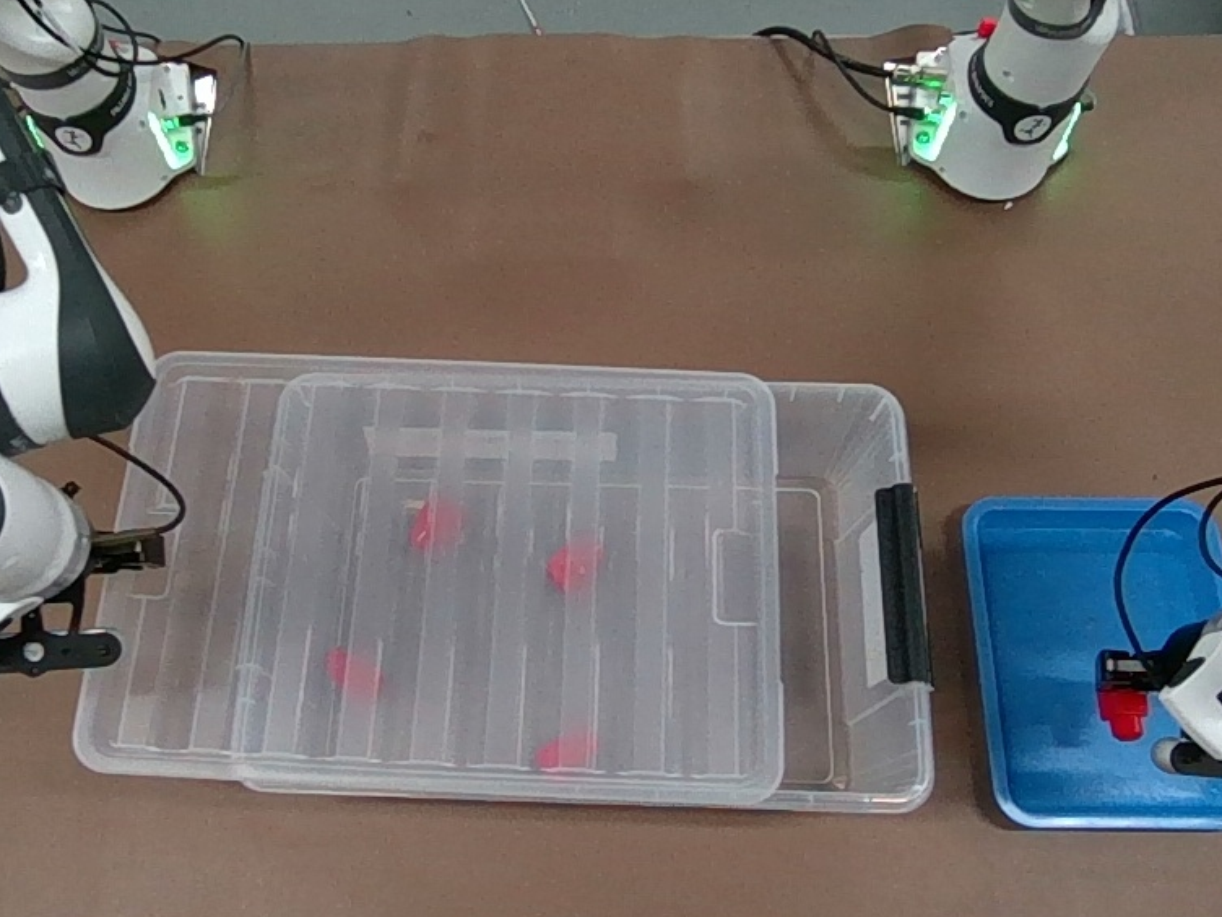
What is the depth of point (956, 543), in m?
1.124
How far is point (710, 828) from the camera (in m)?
1.034
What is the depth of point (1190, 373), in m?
1.203
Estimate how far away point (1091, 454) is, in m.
1.173
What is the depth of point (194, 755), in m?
0.878
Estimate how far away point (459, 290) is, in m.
1.255
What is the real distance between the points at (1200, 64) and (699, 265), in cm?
72.8
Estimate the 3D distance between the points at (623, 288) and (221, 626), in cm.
62.0
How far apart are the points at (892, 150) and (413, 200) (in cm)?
60.3
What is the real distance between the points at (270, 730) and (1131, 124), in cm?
127.0
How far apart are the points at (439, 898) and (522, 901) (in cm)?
8.1
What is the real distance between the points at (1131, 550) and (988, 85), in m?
0.530
